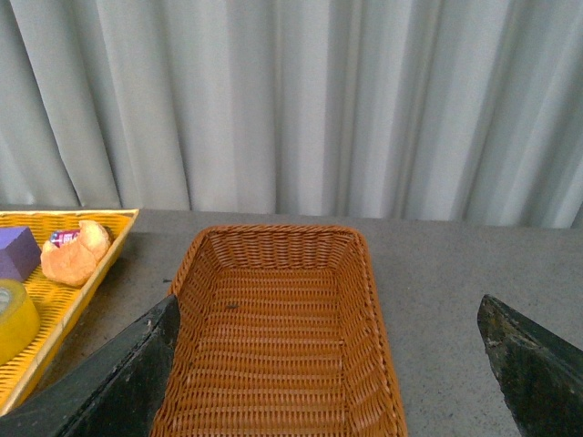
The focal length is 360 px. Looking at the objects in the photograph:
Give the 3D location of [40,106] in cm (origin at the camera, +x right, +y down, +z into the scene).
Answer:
(-43.6, -20.3, 62.3)

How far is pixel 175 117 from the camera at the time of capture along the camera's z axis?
25.17 inches

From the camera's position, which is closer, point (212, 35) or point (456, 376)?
point (456, 376)

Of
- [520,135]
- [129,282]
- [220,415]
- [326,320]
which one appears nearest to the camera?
[220,415]

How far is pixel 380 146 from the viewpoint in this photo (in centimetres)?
65.1

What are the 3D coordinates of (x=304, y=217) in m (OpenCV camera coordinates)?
(0.025, -0.011, 0.723)

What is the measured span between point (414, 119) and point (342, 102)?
136 mm

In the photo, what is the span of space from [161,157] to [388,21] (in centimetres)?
44.2

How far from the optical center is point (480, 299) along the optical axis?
1.665 ft

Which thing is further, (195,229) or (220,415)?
(195,229)

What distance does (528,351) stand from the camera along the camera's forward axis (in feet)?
0.262

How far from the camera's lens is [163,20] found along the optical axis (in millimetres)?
562

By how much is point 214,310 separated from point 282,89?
1.265 feet

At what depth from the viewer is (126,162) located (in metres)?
0.687

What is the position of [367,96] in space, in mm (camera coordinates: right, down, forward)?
(130, -217, 623)

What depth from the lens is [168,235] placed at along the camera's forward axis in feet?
2.148

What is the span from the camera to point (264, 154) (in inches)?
25.94

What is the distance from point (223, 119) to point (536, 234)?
1.967 ft

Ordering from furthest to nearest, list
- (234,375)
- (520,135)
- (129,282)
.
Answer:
(520,135) → (129,282) → (234,375)

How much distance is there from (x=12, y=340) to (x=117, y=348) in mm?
452

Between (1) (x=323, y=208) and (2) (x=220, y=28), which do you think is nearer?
(2) (x=220, y=28)

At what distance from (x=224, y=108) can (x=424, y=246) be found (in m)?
0.415

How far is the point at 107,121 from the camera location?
655 millimetres
